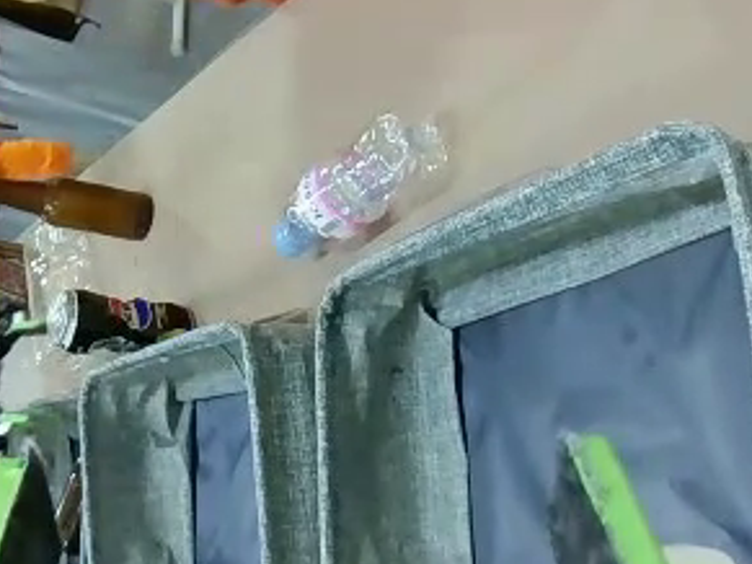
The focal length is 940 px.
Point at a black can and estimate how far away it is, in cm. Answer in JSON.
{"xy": [83, 322], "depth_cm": 82.4}
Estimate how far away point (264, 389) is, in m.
0.585
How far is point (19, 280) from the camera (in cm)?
276.5
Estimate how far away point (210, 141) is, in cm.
92.4
